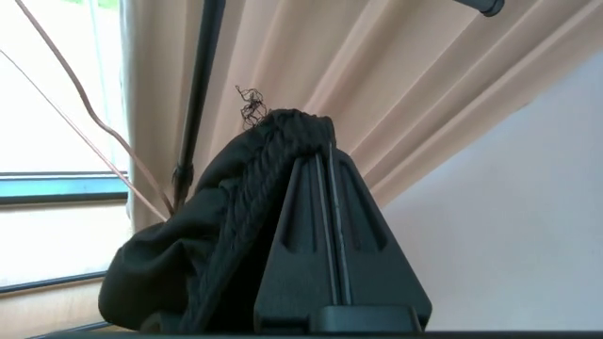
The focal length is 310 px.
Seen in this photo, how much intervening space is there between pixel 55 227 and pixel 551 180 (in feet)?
5.12

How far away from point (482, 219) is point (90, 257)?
1355 millimetres

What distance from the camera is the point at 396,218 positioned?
1388 mm

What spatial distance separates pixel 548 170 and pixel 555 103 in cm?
19.1

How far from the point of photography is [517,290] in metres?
0.98

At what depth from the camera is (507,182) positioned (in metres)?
0.98

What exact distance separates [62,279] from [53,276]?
1.10 inches

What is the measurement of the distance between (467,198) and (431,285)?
1.356 feet

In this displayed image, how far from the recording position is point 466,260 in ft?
3.69

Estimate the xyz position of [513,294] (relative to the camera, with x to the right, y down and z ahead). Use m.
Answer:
(0.706, 0.414, 0.989)

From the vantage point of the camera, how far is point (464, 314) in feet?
3.75

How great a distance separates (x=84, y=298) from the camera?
94.3 centimetres

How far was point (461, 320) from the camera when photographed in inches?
45.43

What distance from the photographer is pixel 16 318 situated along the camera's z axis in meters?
0.85

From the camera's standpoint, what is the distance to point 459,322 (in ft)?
3.81

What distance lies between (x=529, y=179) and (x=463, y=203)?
0.826 ft

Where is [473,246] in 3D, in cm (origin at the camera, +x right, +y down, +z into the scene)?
(63.3, 28.2, 110.1)

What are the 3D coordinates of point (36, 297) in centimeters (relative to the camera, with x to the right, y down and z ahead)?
(-79.1, 38.4, 89.4)
